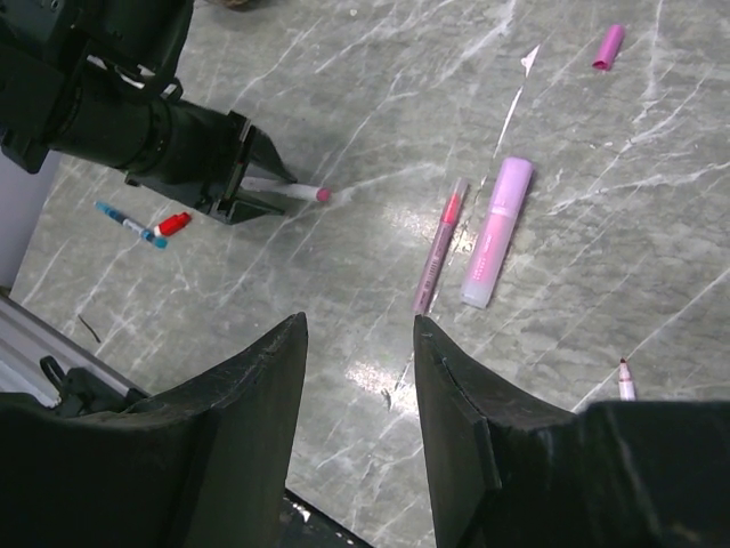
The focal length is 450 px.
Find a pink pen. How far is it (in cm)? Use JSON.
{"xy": [516, 171], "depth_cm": 34.0}
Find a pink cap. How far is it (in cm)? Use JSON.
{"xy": [614, 37], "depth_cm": 33.5}
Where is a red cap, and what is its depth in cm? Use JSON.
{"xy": [176, 223], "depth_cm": 46.3}
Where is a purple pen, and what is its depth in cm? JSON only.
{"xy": [449, 217], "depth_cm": 36.2}
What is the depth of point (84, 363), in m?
0.495
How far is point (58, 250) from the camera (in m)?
0.536
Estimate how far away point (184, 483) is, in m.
0.059
